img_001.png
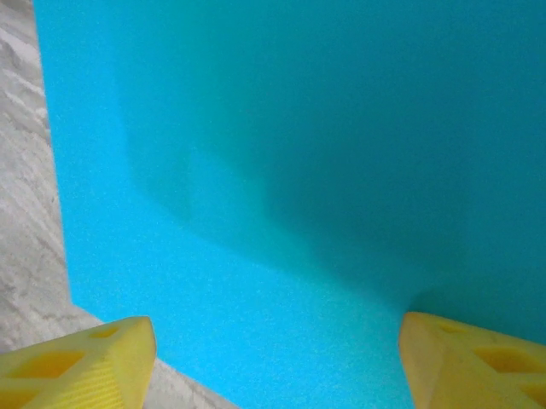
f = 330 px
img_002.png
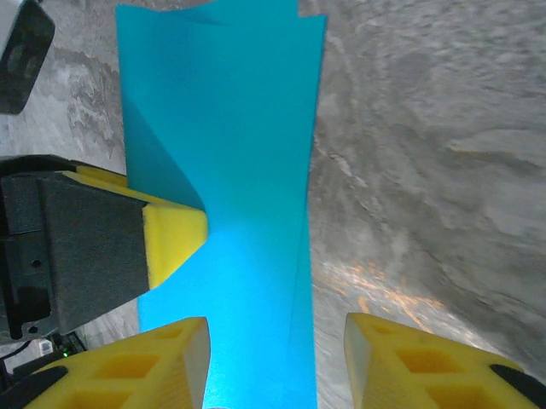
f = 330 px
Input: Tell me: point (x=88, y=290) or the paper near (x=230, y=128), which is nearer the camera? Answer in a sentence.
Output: Looking at point (x=88, y=290) and the paper near (x=230, y=128), what sits nearer the lens is point (x=88, y=290).
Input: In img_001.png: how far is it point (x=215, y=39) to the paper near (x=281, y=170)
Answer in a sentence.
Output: The segment joining point (x=215, y=39) and the paper near (x=281, y=170) has a length of 40 millimeters.
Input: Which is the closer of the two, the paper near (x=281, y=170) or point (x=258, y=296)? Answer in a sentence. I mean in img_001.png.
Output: In the comparison between the paper near (x=281, y=170) and point (x=258, y=296), the closer to the camera is the paper near (x=281, y=170).
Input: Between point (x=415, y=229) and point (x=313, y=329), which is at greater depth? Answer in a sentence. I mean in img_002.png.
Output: Between point (x=415, y=229) and point (x=313, y=329), the one lying at greater depth is point (x=313, y=329).
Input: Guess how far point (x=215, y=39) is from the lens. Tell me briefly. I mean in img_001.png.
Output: Looking through the camera, point (x=215, y=39) is about 90 millimeters away.
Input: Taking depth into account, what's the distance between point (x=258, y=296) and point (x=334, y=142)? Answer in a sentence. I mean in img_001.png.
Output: The segment joining point (x=258, y=296) and point (x=334, y=142) has a length of 60 millimeters.
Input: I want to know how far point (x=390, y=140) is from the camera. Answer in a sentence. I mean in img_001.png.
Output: Seen from the camera, point (x=390, y=140) lies at a depth of 79 millimeters.
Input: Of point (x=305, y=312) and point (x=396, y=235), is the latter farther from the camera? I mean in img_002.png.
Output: no
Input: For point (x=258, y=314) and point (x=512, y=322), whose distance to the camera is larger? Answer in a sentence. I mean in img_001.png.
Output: Of point (x=258, y=314) and point (x=512, y=322), the one with the larger depth is point (x=258, y=314).
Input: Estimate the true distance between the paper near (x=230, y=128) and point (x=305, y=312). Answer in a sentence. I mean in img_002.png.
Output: The 3D distance between the paper near (x=230, y=128) and point (x=305, y=312) comes to 86 millimeters.
